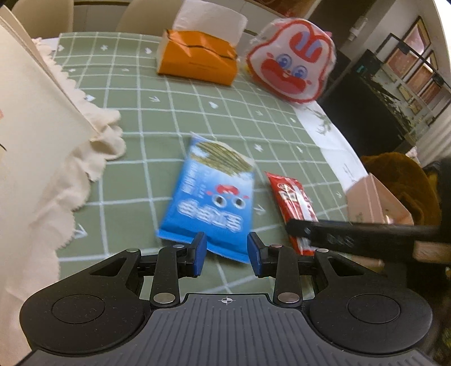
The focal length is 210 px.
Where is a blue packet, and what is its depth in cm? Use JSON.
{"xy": [212, 198], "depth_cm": 21.2}
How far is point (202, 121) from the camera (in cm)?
30.2
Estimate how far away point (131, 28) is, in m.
0.626
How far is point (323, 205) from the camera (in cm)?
31.3
